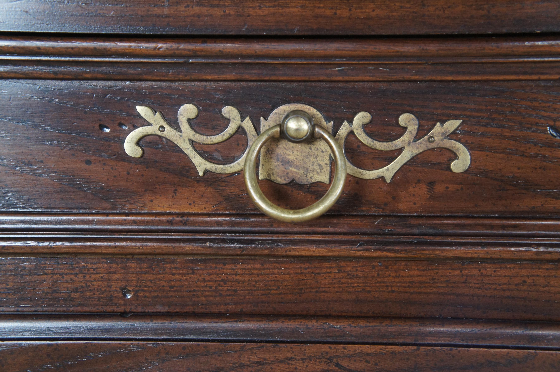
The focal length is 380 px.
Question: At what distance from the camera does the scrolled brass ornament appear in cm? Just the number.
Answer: 19.1

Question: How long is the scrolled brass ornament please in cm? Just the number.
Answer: 17.0

